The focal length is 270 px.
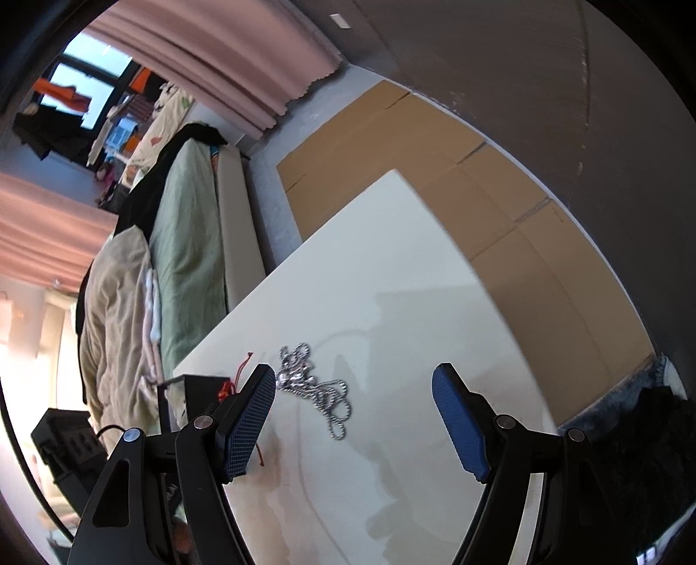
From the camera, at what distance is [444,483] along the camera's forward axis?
5.19 inches

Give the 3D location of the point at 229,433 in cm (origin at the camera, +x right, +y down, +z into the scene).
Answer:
(-3.8, 4.2, 7.0)

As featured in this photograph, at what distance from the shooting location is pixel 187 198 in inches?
26.52

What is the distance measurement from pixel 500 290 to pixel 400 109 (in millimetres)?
763

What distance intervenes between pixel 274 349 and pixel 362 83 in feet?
4.319

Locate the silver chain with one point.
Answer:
[316,389]

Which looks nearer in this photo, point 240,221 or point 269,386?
point 269,386

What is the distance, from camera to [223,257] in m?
0.679

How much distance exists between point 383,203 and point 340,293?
0.261 ft

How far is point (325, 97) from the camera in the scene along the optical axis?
3.641ft

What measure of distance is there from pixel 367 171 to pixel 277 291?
0.715m

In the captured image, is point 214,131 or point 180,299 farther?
point 214,131

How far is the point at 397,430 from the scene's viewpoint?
0.522 feet

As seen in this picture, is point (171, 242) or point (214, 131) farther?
point (214, 131)

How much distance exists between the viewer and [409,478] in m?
0.145

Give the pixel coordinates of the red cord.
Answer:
(244, 363)

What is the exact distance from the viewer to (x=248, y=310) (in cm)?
27.4

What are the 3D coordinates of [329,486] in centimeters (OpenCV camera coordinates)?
(-1.8, 15.0, 17.6)

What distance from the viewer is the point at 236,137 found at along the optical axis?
1.224m
